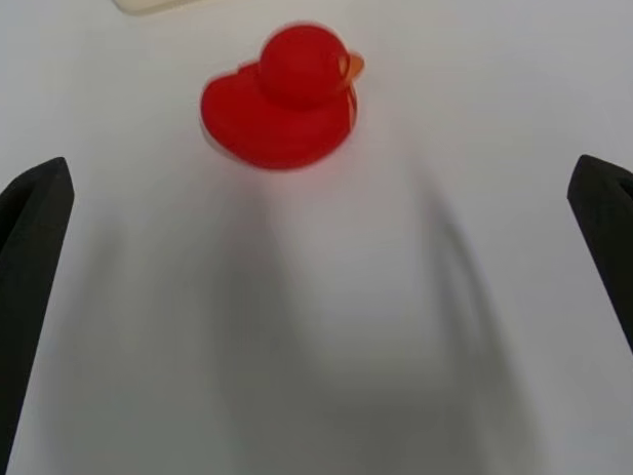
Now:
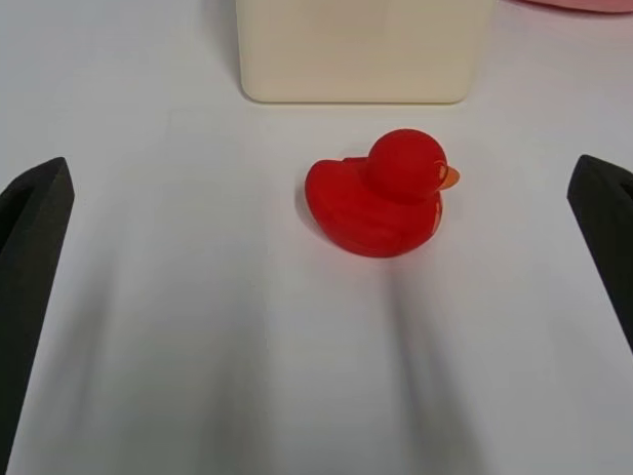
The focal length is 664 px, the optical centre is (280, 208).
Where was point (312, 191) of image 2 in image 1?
[211, 118]
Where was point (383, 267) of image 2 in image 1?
[301, 178]
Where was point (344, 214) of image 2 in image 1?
[249, 137]
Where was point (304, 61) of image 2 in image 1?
out of view
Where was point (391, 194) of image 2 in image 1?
[294, 102]
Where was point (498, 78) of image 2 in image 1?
out of view
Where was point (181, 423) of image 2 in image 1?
[130, 411]
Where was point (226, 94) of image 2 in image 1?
[98, 11]
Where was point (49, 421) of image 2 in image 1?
hidden
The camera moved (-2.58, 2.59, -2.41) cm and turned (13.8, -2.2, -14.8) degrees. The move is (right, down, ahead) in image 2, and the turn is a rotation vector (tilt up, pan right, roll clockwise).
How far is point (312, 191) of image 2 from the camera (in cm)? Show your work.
Same point in image 1: (211, 118)
Lens distortion: small
Without the rotation = (211, 118) rotated by (-13.8, 2.2, 14.8) degrees = (241, 266)
Shift in y = 266 - 191 = 75 px
Pixels from centre = 266 - 208 = 58 px
Depth = (focal length × move down - pixels from centre × move ahead) / shift = (664 × 2.59 - 58 × (-2.41)) / 75 = (1719.76 - (-139.78)) / 75 = 1859.54 / 75 = 24.8 cm
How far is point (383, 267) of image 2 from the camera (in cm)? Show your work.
Same point in image 1: (301, 178)
Lens distortion: small
Without the rotation = (301, 178) rotated by (-13.8, 2.2, 14.8) degrees = (313, 348)
Shift in y = 348 - 267 = 81 px
Pixels from centre = 348 - 208 = 140 px
Depth = (focal length × move down - pixels from centre × move ahead) / shift = (664 × 2.59 - 140 × (-2.41)) / 81 = (1719.76 - (-337.4)) / 81 = 2057.16 / 81 = 25.4 cm
